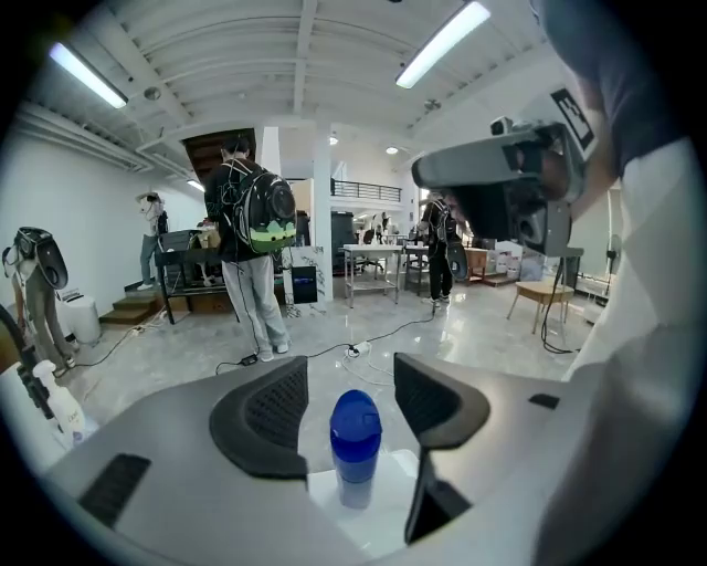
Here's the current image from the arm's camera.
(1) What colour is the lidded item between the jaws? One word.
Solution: Blue
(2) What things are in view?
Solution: People, backpacks, tables, bottles, cables, ceiling lights, steps
(3) Guess how far pixel [313, 421] is from the lens. Answer in m.
Solution: The camera is 0.69 metres from pixel [313, 421].
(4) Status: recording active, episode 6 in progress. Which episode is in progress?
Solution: Episode 6 is in progress.
(5) Check the photo: how much farther is pixel [503, 272] than pixel [312, 332]? Answer in m.
Solution: 1.93 metres farther.
(6) How far does pixel [327, 139] lie from the point of view of this shot? Answer in m.
Solution: 1.90 metres from the camera.
(7) Estimate how far from the lens the backpack located at [268, 213] is. Answer in m.
Solution: About 0.77 metres.
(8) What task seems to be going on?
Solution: Picking up or placing a container
